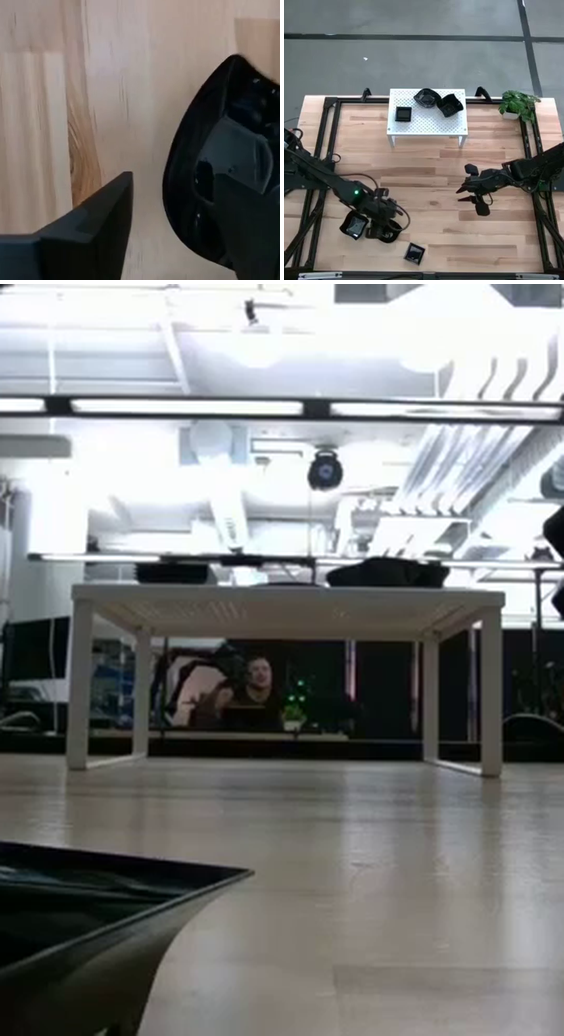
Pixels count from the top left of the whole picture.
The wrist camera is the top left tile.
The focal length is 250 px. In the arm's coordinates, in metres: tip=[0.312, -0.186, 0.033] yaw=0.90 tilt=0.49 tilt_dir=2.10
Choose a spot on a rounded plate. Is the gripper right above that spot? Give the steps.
Rounded plate: pixel (251, 168)
Where the gripper would land: (174, 185)
Gap right in the image ~ 0.041 m
Gap up in the image ~ 0.007 m
Image right, in the arm's axes = (cos(yaw), sin(yaw)) = (cos(0.90), sin(0.90)) = (0.622, 0.783)
Image up, in the arm's axes = (-sin(yaw), cos(yaw)) = (-0.783, 0.622)
Move = gap right * image right + gap up * image up = 0.041 * (0.622, 0.783) + 0.007 * (-0.783, 0.622) = (0.020, 0.036) m
Target = tip + move = (0.312, -0.186) + (0.020, 0.036) = (0.332, -0.150) m
Distance to move = sqrt(0.020**2 + 0.036**2) = 0.041 m
Lined up (within 0.02 m)? 0.041 >= 0.02, so no
